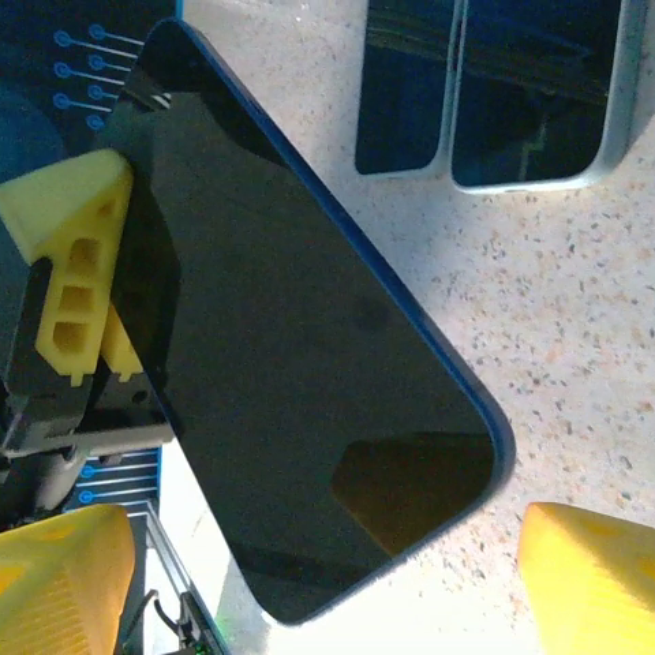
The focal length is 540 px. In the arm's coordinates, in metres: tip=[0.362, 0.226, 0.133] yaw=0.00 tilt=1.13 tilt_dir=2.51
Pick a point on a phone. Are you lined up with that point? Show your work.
Phone: pixel (340, 435)
Spot straight below the gripper: (359, 525)
Gap right in the image ≈ -0.003 m
Gap up in the image ≈ 0.016 m
Image right, in the arm's axes = (cos(yaw), sin(yaw)) = (cos(0.00), sin(0.00)) = (1.000, 0.000)
Image up, in the arm's axes = (-sin(yaw), cos(yaw)) = (0.000, 1.000)
Move = gap right × image right + gap up × image up = -0.003 × (1.000, 0.000) + 0.016 × (0.000, 1.000) = (-0.003, 0.016) m
Target = tip + move = (0.362, 0.226) + (-0.003, 0.016) = (0.359, 0.242) m
Length of the move = √((-0.003)² + 0.016²) = 0.016 m
Lined up (within 0.02 m)? 0.016 < 0.02, so yes
